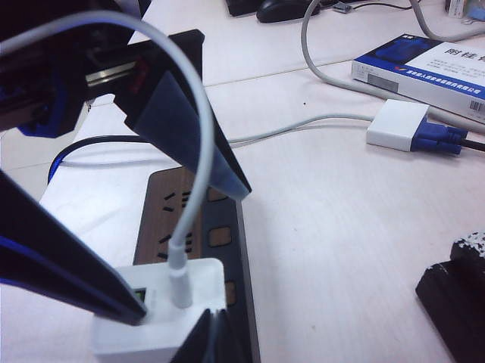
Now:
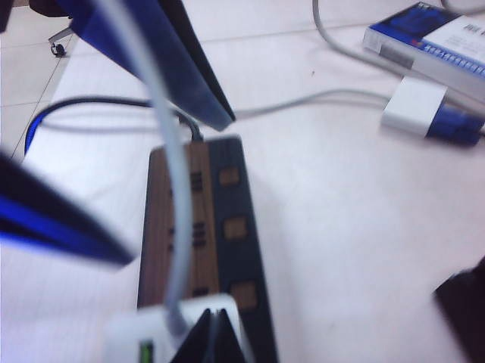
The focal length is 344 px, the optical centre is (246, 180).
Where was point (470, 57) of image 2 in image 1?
[450, 77]
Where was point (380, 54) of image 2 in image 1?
[367, 83]
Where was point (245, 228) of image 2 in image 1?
[229, 236]
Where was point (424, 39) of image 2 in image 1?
[406, 65]
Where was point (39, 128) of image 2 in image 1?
[59, 167]
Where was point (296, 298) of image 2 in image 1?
[280, 302]
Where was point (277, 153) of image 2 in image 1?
[269, 174]
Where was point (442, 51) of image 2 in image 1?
[423, 73]
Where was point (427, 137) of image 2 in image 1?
[412, 151]
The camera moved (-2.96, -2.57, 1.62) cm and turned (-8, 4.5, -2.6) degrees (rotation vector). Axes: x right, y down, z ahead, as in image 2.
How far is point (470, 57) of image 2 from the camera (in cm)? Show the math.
In image 1: (450, 77)
Lens distortion: small
Without the rotation = (450, 77) rotated by (8, -4.5, 2.6) degrees = (430, 37)
Shift in x = 430 - 470 = -40 px
Pixels from centre = 430 - 246 = 184 px
Depth = (focal length * move right - pixels from centre * move ahead) / shift = (344 * (-2.96) - 184 * 1.62) / (-40) = (-1018.24 - 298.08) / (-40) = -1316.32 / (-40) = 32.9 cm
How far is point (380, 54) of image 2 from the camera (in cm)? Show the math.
In image 1: (367, 83)
Lens distortion: small
Without the rotation = (367, 83) rotated by (8, -4.5, 2.6) degrees = (348, 37)
Shift in x = 348 - 380 = -32 px
Pixels from centre = 348 - 246 = 102 px
Depth = (focal length * move right - pixels from centre * move ahead) / shift = (344 * (-2.96) - 102 * 1.62) / (-32) = (-1018.24 - 165.24) / (-32) = -1183.48 / (-32) = 37.0 cm
